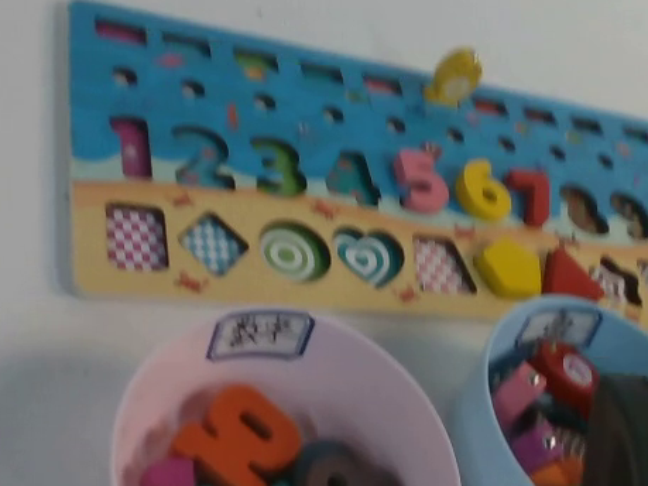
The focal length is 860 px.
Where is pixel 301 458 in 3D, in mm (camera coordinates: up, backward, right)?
(-77, -307, -8)

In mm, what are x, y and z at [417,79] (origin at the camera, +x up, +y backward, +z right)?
(95, -498, 54)

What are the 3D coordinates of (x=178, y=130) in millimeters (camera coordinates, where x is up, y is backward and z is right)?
(51, -396, -67)

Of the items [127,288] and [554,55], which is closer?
[127,288]

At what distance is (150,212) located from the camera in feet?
1.189

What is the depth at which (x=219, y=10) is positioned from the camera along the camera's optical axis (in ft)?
1.546

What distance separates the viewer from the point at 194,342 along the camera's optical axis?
29.1 centimetres

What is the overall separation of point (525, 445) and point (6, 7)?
0.996 feet

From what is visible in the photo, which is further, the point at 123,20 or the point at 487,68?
the point at 487,68

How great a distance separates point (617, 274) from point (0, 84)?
323 millimetres

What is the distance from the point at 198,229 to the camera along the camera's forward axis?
0.368 metres

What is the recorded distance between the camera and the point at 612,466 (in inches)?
4.21

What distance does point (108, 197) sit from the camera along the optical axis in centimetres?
35.6

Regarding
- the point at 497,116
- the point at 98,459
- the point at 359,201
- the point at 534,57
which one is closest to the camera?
the point at 98,459

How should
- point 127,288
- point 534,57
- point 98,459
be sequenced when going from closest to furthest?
point 98,459 → point 127,288 → point 534,57

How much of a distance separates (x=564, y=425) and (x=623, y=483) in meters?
0.276

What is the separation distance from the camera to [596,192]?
50.4cm

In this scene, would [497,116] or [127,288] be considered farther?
[497,116]

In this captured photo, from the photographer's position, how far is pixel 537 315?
364 mm

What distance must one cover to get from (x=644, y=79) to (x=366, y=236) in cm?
32.4

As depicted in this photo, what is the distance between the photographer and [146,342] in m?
0.328

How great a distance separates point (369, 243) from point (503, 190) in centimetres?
9.8

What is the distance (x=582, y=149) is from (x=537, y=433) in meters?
0.242
